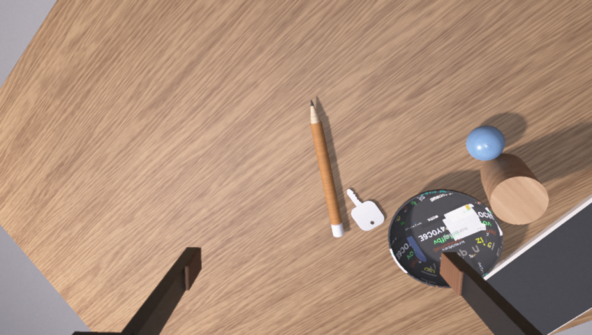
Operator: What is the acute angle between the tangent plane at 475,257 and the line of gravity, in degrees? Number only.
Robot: 39
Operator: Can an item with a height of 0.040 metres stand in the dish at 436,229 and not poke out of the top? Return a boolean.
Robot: false
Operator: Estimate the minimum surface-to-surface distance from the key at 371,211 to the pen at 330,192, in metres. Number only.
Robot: 0.010
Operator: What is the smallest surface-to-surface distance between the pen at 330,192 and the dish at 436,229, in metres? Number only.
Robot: 0.047
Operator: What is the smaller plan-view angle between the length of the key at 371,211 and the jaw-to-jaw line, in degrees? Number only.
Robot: 51
